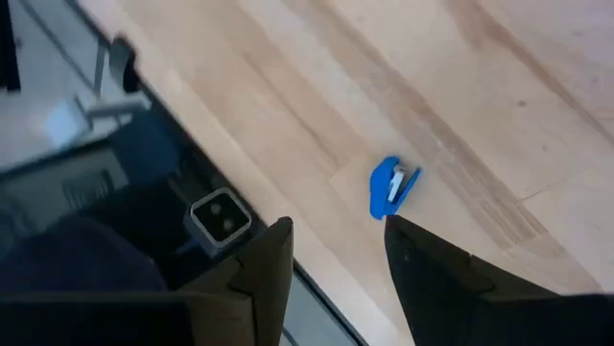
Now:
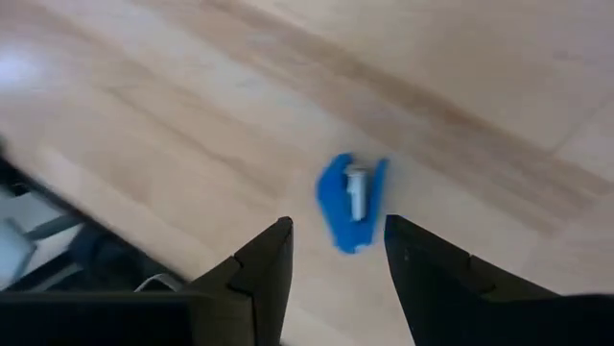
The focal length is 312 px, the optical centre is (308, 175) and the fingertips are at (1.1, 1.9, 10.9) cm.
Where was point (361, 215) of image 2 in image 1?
[393, 199]
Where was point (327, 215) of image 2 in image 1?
[371, 192]
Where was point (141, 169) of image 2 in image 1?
[243, 112]
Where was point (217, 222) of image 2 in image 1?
[286, 167]
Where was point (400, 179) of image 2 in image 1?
[425, 184]
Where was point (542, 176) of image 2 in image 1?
[510, 212]
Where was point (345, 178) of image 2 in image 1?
[393, 172]
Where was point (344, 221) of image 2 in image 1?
[382, 199]
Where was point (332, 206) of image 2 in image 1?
[377, 187]
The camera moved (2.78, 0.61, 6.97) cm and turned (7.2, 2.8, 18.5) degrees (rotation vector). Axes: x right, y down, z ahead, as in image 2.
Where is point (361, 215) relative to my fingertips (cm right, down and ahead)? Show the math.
Same point in image 1: (393, 199)
Lens distortion: small
Corrected for the turn = (393, 199) rotated by (-7.2, -2.8, -18.5) degrees = (387, 212)
Disparity in x = 387 - 361 = 26 px
Pixels from centre = 387 - 308 = 79 px
Depth = (focal length * move right - pixels from centre * move ahead) / disparity = (312 * 2.78 - 79 * 6.97) / 26 = (867.36 - 550.63) / 26 = 316.73 / 26 = 12.2 cm
Right of the camera = (x - centre x) * depth / focal length = (361 - 308) * 12.2 / 312 = 2.1 cm
Down from the camera = (y - centre y) * depth / focal length = (215 - 175) * 12.2 / 312 = 1.6 cm
From the fingertips = (right, down, depth) - fingertips = (2.1, 1.6, 12.2) - (1.1, 1.9, 10.9) = (1.0, -0.3, 1.3) cm
Between the fingers? maybe
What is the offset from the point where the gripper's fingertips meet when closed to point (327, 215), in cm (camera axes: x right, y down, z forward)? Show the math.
Same point in image 1: (371, 192)
Lens distortion: small
Corrected for the turn = (371, 192) rotated by (-7.2, -2.8, -18.5) degrees = (365, 212)
Disparity in x = 365 - 327 = 38 px
Pixels from centre = 365 - 308 = 57 px
Depth = (focal length * move right - pixels from centre * move ahead) / disparity = (312 * 2.78 - 57 * 6.97) / 38 = (867.36 - 397.29) / 38 = 470.07 / 38 = 12.4 cm
Right of the camera = (x - centre x) * depth / focal length = (327 - 308) * 12.4 / 312 = 0.8 cm
Down from the camera = (y - centre y) * depth / focal length = (215 - 175) * 12.4 / 312 = 1.6 cm
From the fingertips = (right, down, depth) - fingertips = (0.8, 1.6, 12.4) - (1.1, 1.9, 10.9) = (-0.3, -0.3, 1.5) cm
Between the fingers? maybe
